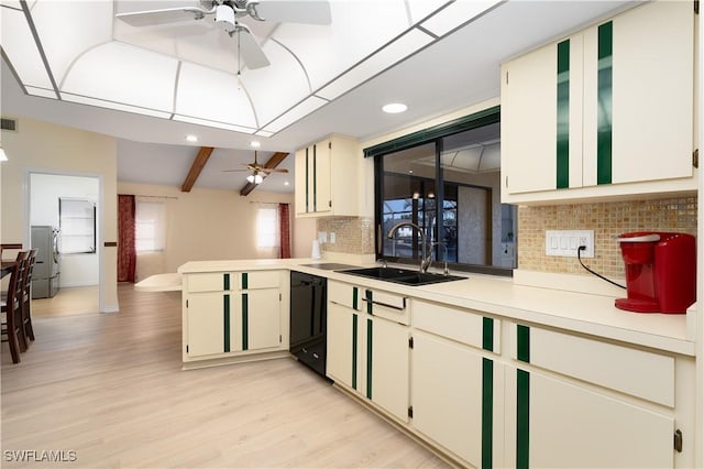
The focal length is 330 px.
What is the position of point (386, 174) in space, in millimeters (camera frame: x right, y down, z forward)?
(360, -624, 3453)

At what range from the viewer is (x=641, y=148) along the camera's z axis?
1293 millimetres

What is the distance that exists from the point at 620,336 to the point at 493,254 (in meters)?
2.34

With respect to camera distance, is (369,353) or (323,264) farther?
(323,264)

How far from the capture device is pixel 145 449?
1.82 meters

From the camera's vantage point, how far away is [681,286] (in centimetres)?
119

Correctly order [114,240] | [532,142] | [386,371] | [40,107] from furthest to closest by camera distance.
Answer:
1. [114,240]
2. [40,107]
3. [386,371]
4. [532,142]

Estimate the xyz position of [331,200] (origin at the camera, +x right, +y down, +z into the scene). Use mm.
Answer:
(-192, -316, 3129)

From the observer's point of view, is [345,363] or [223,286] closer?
[345,363]

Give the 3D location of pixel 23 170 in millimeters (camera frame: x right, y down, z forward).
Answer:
(-4204, -824, 4250)

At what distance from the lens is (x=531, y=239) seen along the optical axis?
1.95 metres

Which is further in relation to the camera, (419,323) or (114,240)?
(114,240)

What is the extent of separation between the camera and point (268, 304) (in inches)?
120

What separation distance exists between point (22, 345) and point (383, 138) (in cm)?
405

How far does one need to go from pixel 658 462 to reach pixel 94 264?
907 cm

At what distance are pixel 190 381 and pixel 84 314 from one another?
10.6ft

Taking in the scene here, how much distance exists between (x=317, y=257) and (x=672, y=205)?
291 centimetres

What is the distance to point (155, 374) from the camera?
2779mm

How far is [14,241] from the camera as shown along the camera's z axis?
13.7 ft

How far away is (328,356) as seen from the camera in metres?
2.58

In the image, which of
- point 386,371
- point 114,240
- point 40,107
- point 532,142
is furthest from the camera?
point 114,240

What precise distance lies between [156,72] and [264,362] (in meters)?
2.58

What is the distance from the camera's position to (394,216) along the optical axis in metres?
3.54
